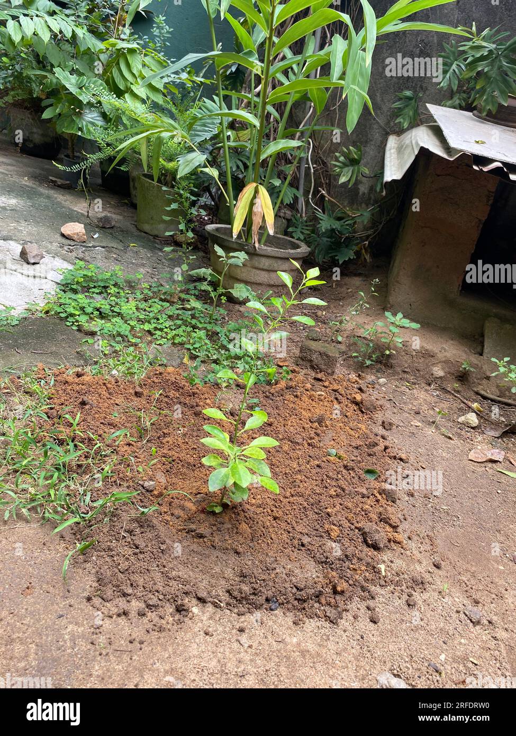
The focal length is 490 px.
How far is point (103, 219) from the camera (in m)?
4.082
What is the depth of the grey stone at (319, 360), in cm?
277.7
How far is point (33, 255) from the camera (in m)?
3.121
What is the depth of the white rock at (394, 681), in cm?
134.8
